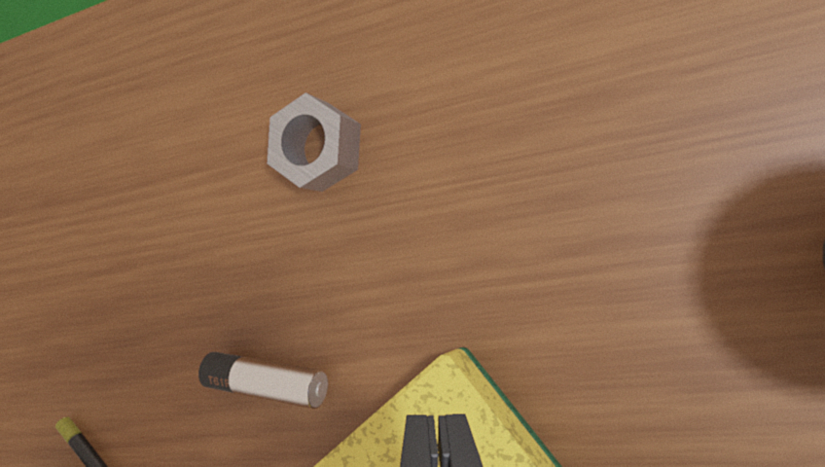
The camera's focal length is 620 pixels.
Q1. What left-right and up-down translation of the end effector aligns it with the nut, leaving depth alone?
A1. Left: 5.7 cm; up: 3.9 cm

Q2. What left-right and up-down translation of the end effector aligns it with the surface at <653, 226>, leaving depth alone?
A2. Right: 9.3 cm; up: 1.7 cm

Q3. What left-right and up-down translation of the end effector aligns it with the surface at <117, 18>, leaving depth alone?
A3. Left: 17.3 cm; up: 9.1 cm

Q4. How much left-right adjustment before the fingers are lined up with the battery?
A4. Left: 7.3 cm

Q5. If the gripper moves 30 cm in the direction it points, is it still short of the battery, or not? Return a boolean.
A5. False

